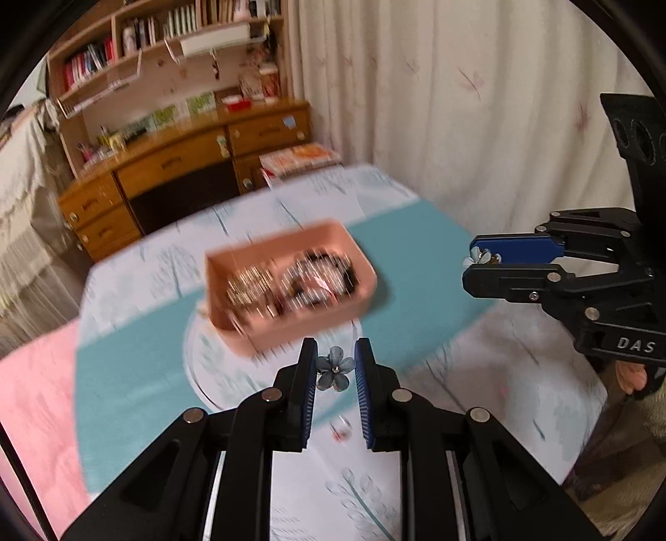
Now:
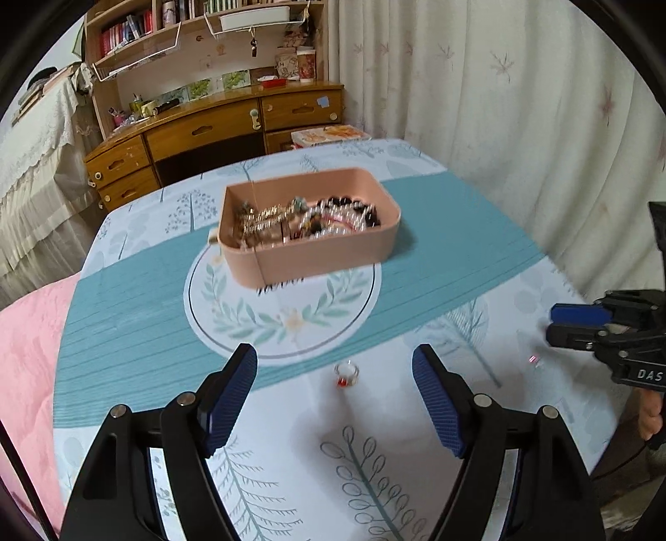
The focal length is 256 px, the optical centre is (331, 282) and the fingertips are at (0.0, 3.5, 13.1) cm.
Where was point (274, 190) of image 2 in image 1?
[252, 254]
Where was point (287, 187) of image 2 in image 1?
[264, 249]
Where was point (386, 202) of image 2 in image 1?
[362, 260]
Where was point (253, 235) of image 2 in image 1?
[240, 305]
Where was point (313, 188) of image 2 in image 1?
[289, 245]
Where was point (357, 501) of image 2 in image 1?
[361, 523]
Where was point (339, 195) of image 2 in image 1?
[314, 248]
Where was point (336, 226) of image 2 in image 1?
[317, 291]
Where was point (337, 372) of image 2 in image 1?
[333, 428]
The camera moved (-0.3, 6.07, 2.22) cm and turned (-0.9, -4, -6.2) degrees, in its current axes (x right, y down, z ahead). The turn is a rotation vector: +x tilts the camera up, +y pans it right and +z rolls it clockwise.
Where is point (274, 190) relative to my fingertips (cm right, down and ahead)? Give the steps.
Same point in image 1: (252, 254)
Lens distortion: too large to triangulate
Depth by eye ≈ 29.8 cm
Right of the camera ≈ -7.1 cm
Down from the camera ≈ -11.3 cm
Offset = (right, down, depth) - fingertips = (-7.1, -11.3, 29.8) - (0.0, 3.5, 13.1) = (-7.1, -14.8, 16.7) cm
Between the fingers? no
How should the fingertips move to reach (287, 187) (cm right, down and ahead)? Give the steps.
Same point in image 1: (264, 249)
Lens distortion: too large to triangulate
Depth by eye ≈ 29.9 cm
Right of the camera ≈ -5.5 cm
Down from the camera ≈ -11.7 cm
Offset = (right, down, depth) - fingertips = (-5.5, -11.7, 29.9) - (0.0, 3.5, 13.1) = (-5.5, -15.2, 16.8) cm
Between the fingers? no
